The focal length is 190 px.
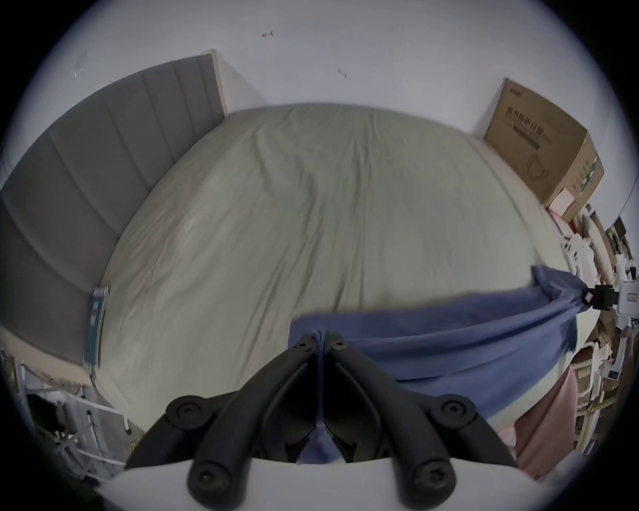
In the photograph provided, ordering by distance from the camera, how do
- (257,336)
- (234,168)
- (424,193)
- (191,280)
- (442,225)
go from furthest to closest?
(234,168) > (424,193) > (442,225) > (191,280) > (257,336)

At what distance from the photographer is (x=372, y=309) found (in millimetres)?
219

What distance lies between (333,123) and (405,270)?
0.553m

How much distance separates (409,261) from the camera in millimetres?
255

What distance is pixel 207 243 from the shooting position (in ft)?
0.882

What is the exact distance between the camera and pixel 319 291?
0.231 m

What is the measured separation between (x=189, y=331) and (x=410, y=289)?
0.297 m

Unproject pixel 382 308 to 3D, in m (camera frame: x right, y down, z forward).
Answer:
(0.077, 0.064, 0.219)

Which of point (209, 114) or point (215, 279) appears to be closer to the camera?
point (215, 279)

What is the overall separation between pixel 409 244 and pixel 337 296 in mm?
142

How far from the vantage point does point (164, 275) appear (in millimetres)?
235

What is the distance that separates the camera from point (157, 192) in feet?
1.179

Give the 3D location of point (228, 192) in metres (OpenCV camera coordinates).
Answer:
(-0.181, -0.128, 0.335)

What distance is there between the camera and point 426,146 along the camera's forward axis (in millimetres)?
484

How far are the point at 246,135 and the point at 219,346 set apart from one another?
59.0 cm

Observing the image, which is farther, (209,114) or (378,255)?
(209,114)

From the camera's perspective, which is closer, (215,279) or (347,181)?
(215,279)

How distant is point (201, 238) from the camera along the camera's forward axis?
275 millimetres

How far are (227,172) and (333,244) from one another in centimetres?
30.8

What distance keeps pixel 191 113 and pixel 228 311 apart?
28.69 inches

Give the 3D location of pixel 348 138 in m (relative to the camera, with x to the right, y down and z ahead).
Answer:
(0.081, -0.336, 0.467)

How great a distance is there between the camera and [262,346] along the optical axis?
19.2 centimetres

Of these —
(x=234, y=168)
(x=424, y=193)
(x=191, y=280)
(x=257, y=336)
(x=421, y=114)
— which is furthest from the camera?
(x=421, y=114)
